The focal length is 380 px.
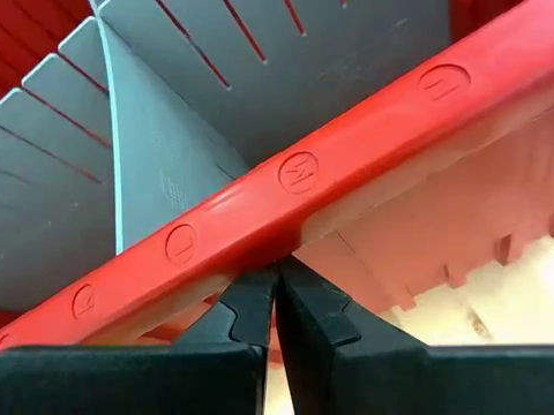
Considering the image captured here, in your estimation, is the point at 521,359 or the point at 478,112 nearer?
the point at 521,359

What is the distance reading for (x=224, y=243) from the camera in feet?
0.28

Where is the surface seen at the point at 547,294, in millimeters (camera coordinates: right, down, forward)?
(167, 54, 251)

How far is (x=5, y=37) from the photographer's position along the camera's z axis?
0.26 meters

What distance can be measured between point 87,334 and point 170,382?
0.07 metres

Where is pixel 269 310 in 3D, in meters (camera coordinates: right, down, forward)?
(-0.002, 0.020, 0.073)

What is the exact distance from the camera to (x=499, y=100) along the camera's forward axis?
74 millimetres

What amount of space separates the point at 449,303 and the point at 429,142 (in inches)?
8.75

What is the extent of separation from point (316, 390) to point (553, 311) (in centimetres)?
24.3

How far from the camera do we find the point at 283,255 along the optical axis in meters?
0.10

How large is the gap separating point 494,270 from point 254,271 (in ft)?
0.76

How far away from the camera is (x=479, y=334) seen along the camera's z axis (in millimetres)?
255

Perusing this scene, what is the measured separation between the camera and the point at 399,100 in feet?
0.26

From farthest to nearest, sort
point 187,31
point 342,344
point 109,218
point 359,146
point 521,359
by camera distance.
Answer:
point 109,218, point 187,31, point 359,146, point 342,344, point 521,359

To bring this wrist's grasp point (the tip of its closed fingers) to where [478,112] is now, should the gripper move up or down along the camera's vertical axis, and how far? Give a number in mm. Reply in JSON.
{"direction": "up", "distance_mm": 36}

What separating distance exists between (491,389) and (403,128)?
2.07 inches

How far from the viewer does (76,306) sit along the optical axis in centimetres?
9.4

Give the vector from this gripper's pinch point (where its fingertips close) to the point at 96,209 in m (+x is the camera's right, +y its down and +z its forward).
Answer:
(-0.120, -0.017, 0.132)

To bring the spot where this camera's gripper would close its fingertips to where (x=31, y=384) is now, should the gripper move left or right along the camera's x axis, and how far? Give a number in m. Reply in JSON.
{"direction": "left", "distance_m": 0.022}

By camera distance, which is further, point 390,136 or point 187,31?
point 187,31

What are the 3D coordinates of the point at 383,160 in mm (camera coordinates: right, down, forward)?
(21, -9, 78)

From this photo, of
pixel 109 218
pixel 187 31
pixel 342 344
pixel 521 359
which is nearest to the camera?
pixel 521 359

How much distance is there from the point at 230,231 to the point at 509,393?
0.06 metres

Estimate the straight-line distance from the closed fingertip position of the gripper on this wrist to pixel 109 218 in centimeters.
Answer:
18.3

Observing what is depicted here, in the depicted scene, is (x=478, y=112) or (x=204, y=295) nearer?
(x=478, y=112)

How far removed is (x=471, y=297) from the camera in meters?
0.26

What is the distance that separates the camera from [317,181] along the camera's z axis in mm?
81
